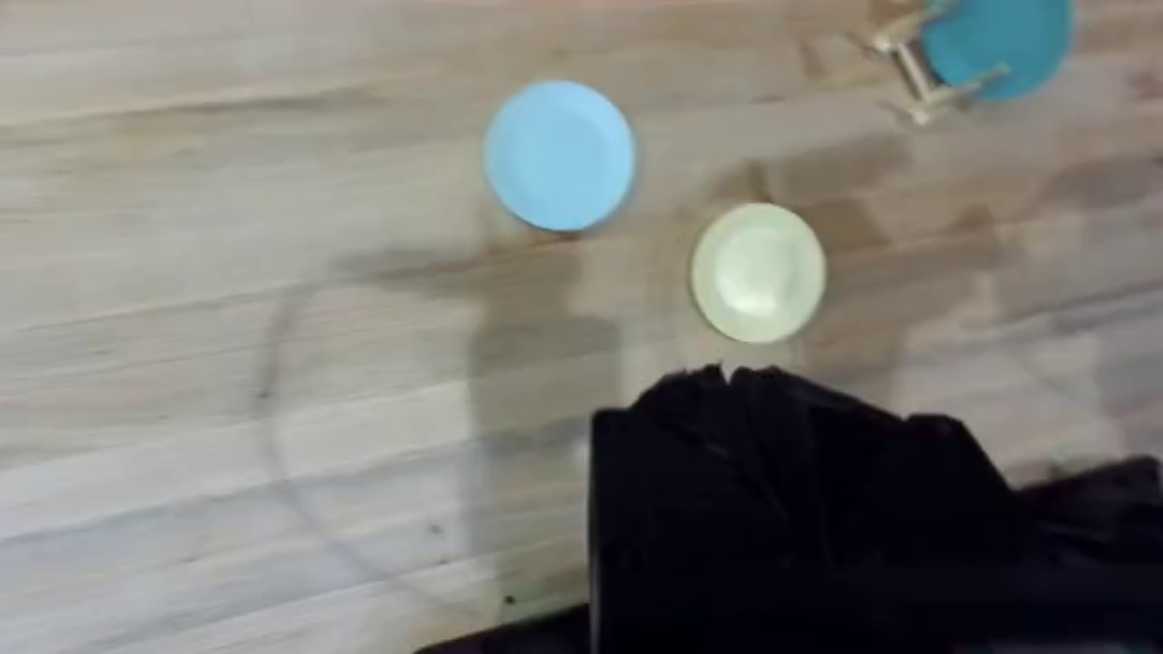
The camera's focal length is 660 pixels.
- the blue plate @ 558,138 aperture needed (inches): 4.5
